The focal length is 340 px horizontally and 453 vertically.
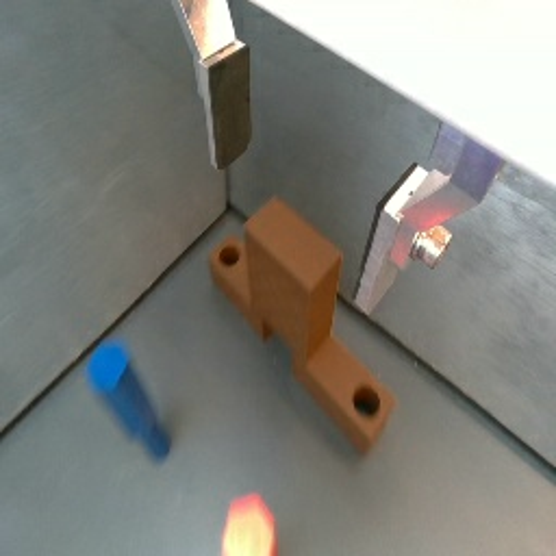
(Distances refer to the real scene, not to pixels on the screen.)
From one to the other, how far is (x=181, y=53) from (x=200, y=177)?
0.094 m

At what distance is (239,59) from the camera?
156 mm

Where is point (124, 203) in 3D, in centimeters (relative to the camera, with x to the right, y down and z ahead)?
(-13.5, -5.3, 31.2)

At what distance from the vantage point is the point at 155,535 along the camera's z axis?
0.757 feet

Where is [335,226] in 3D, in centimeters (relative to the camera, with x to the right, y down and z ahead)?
(5.9, -3.7, 31.5)

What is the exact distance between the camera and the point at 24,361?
0.879 feet

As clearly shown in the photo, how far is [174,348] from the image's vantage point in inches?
11.81

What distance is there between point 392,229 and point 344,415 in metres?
0.158

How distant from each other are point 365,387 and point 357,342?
5.4 centimetres

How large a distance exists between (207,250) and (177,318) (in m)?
0.066

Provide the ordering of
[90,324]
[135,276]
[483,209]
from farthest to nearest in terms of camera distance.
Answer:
[135,276] > [90,324] > [483,209]

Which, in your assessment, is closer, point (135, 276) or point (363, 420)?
point (363, 420)

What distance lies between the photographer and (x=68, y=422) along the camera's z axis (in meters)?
0.269

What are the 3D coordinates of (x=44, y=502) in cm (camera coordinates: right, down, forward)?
(-16.3, 12.0, 24.2)

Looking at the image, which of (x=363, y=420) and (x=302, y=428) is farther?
(x=302, y=428)

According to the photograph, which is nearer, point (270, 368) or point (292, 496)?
point (292, 496)

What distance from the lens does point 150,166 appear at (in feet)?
1.064

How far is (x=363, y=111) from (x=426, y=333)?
152 millimetres

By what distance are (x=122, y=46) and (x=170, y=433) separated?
26.3 cm

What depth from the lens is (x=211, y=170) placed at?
361 mm

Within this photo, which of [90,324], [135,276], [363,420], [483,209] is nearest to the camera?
[363,420]

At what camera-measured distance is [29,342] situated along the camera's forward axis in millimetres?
270

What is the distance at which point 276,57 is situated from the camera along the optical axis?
33.7cm
